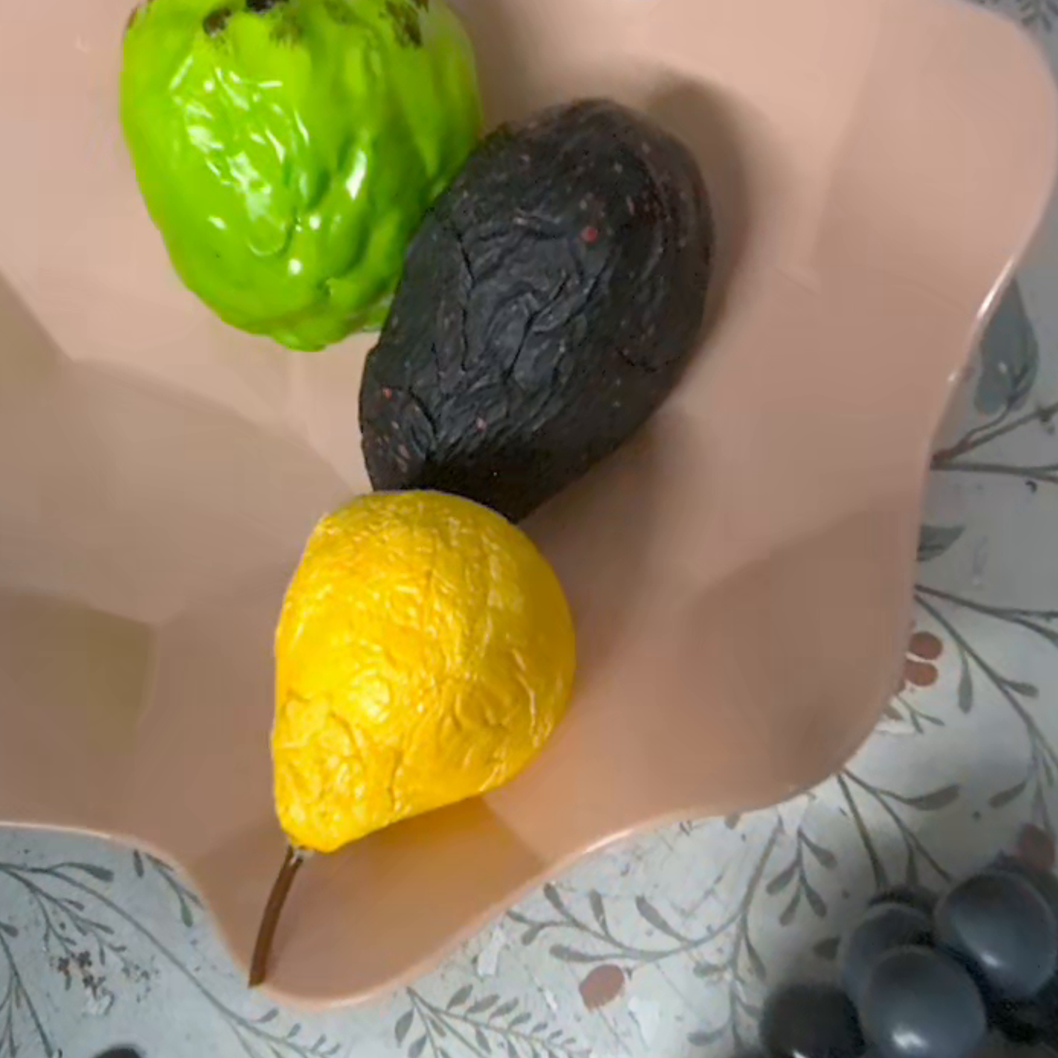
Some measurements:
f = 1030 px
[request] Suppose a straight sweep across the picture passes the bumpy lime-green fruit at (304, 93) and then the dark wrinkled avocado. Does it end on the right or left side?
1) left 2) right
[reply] 2
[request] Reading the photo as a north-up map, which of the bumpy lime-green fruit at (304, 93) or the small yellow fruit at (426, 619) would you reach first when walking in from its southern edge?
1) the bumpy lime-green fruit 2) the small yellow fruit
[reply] 2
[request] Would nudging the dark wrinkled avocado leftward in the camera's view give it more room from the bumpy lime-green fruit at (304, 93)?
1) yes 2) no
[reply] 2
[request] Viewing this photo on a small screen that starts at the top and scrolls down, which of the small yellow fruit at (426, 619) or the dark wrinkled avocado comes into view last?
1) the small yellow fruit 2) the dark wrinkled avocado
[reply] 1
